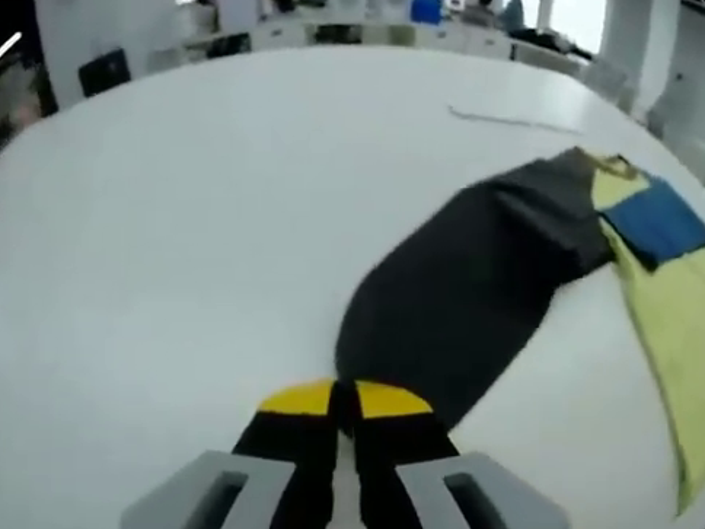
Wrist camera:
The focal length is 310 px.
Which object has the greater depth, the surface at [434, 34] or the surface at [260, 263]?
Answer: The surface at [434, 34].
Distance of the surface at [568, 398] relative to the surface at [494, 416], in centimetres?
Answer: 5.3 cm.
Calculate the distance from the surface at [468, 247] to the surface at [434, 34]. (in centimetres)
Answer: 227.6 cm.
